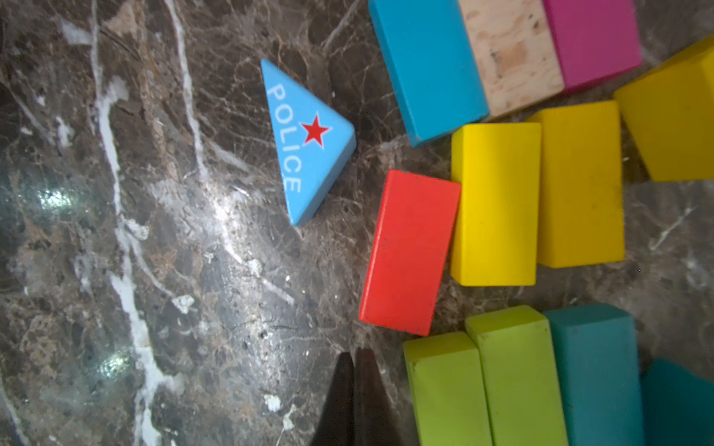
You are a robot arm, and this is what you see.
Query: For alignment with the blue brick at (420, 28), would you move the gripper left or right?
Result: right
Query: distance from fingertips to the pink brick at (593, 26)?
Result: 14.8 cm
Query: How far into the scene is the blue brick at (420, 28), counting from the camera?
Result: 9.6 cm
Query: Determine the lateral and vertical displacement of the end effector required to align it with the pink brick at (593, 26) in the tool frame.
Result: 8.8 cm to the right, then 10.7 cm up
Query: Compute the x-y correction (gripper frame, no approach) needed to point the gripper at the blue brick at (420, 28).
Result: 2.4 cm to the right, then 10.7 cm up
